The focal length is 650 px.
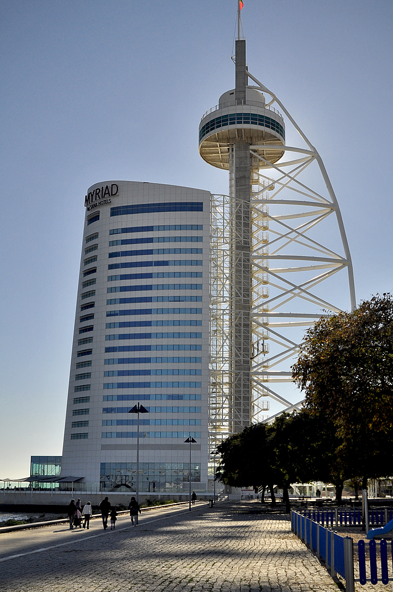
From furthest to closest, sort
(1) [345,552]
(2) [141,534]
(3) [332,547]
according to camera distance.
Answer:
(2) [141,534], (3) [332,547], (1) [345,552]

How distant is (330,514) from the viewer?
119 feet

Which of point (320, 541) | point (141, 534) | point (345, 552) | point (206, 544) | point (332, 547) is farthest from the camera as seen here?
point (141, 534)

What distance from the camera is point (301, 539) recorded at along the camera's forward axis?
3015cm

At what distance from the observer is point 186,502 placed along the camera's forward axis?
8035cm

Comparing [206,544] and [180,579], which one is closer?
[180,579]

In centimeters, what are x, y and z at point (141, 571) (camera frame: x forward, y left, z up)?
(1908, 159, -806)

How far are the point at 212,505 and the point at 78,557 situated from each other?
173 ft

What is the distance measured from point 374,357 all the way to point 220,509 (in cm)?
4762

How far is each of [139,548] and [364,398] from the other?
10982 millimetres

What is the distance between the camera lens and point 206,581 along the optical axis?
17.0m

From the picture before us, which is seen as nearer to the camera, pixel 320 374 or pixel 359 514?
pixel 320 374

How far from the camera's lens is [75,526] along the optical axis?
38347 millimetres

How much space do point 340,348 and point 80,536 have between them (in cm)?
1733

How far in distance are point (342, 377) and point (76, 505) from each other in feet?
74.5

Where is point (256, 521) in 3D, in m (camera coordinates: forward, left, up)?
(47.05, -4.31, -16.27)

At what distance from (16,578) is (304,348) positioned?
48.6ft

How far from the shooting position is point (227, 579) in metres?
17.4

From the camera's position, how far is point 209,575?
18.4 metres

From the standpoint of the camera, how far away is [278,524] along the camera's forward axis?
4258 cm

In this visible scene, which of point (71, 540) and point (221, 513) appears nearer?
point (71, 540)

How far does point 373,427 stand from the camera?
27447 mm

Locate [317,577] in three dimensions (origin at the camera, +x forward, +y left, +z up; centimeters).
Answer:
(1790, -332, -773)
